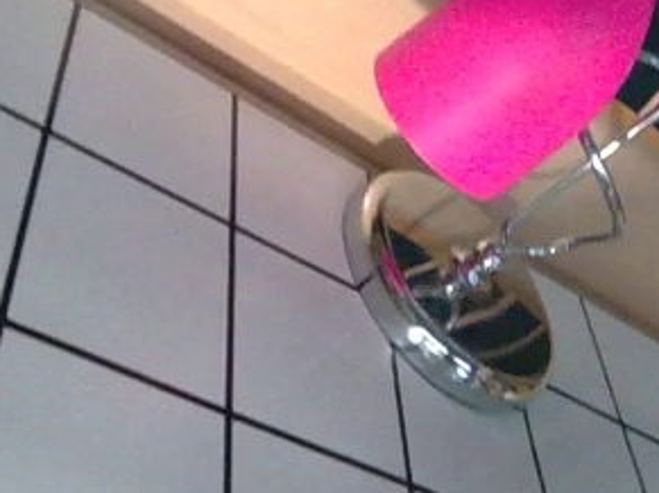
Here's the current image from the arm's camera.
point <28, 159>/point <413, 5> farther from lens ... Point <413, 5>.
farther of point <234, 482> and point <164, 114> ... Point <164, 114>.
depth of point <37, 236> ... 34.1 cm.
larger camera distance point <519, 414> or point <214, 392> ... Point <519, 414>.
